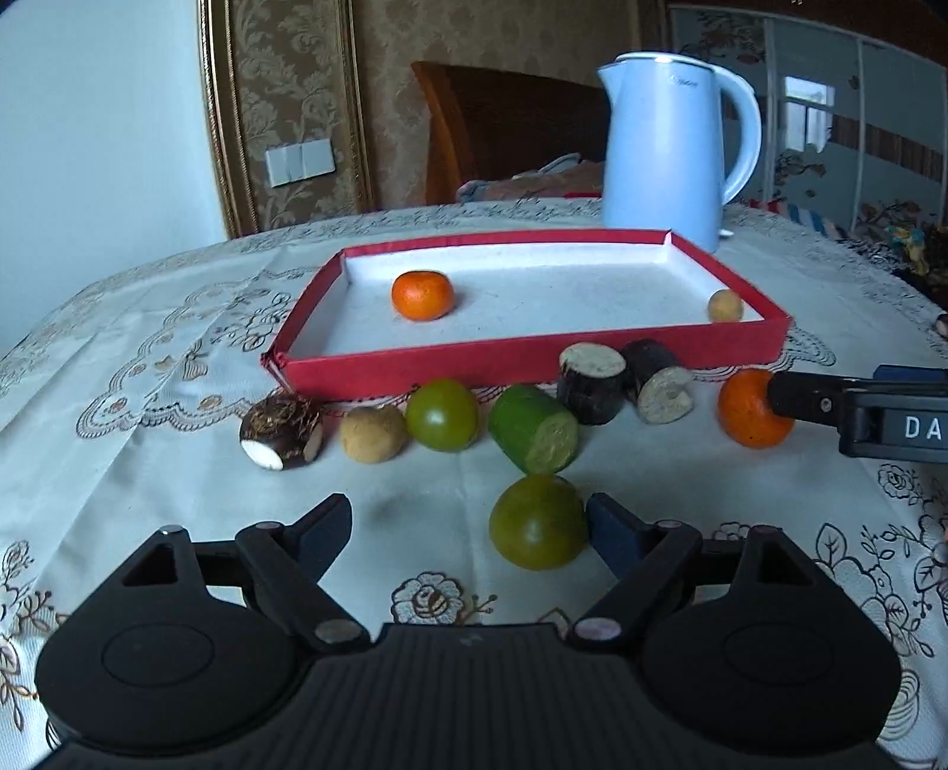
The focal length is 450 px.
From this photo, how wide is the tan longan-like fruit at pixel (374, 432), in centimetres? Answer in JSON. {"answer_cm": 3.1}
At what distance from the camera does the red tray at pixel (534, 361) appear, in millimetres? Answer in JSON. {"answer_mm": 230}
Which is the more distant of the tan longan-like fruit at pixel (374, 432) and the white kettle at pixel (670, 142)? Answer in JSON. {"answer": "white kettle"}
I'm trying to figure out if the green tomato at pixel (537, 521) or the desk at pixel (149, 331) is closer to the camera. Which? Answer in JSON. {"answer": "green tomato"}
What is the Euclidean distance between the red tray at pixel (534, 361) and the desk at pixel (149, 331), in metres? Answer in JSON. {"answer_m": 0.380}
